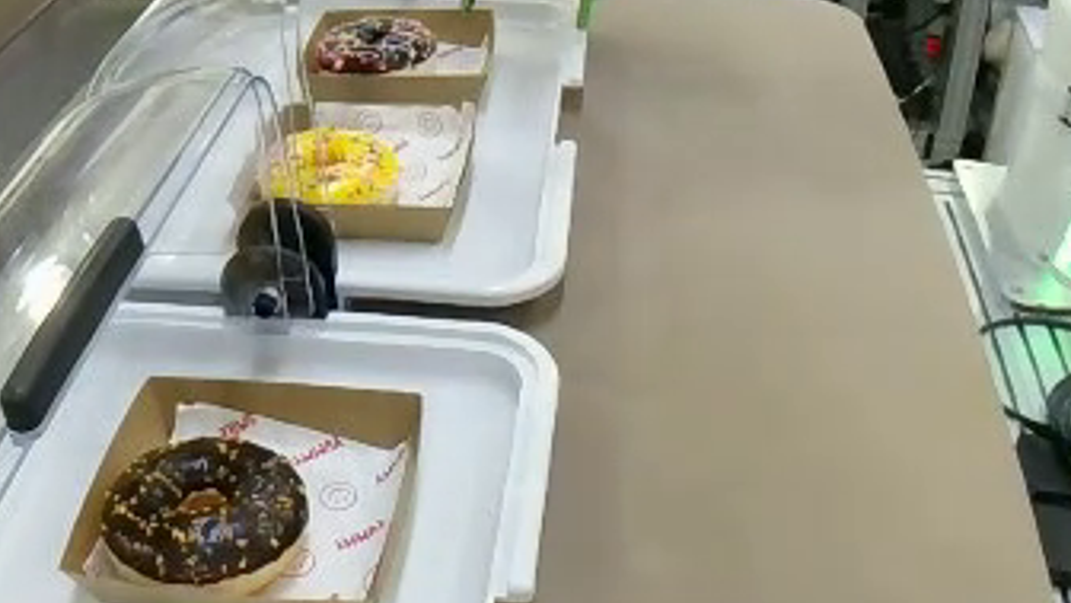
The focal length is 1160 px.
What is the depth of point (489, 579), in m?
0.506
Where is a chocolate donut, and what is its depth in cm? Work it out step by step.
Location: (208, 512)
Endpoints: (107, 502), (303, 524)
Size in the image = √((303 - 107)² + (524 - 502)²) = 197 px
Actual size ≈ 9.0 cm
Depth = focal length × actual size / size in the image = 1160 × 9.0 / 197 = 53.0 cm
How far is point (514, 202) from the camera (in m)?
0.718
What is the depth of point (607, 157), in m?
0.777
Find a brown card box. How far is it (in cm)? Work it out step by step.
Location: (364, 416)
Endpoints: (94, 485), (408, 514)
Size in the image = √((408 - 94)² + (514 - 485)²) = 315 px
Actual size ≈ 14.8 cm
Depth = focal length × actual size / size in the image = 1160 × 14.8 / 315 = 54.5 cm
